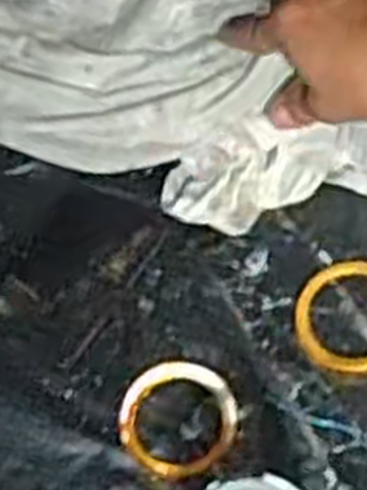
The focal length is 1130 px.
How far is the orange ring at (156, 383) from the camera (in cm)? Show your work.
Endpoints: (116, 420), (240, 420)
Real size ≈ 7.5 cm
Size in the image = 240 - 116 = 124 px
Distance = focal length × real size / size in the image = 1130 × 7.5 / 124 = 68.3 cm
